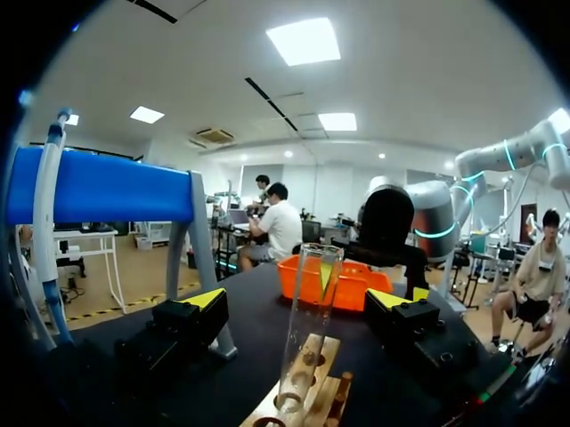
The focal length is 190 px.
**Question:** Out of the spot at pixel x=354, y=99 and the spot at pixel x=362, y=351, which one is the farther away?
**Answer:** spot at pixel x=354, y=99

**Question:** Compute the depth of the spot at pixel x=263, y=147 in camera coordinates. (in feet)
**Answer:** 13.7

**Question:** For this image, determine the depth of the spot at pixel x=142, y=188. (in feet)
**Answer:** 0.5

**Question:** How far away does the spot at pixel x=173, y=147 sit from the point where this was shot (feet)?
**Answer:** 12.8

